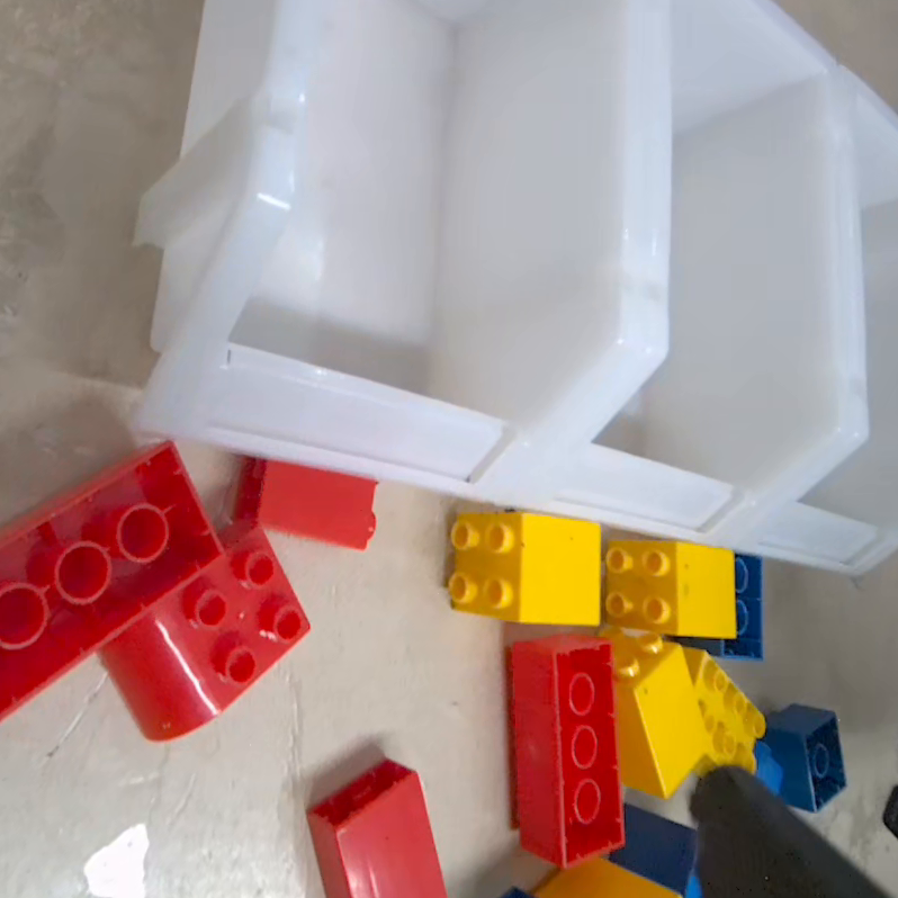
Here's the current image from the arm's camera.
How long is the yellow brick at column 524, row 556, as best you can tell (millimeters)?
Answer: Approximately 47mm.
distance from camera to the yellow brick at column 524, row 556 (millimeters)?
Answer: Approximately 235mm.
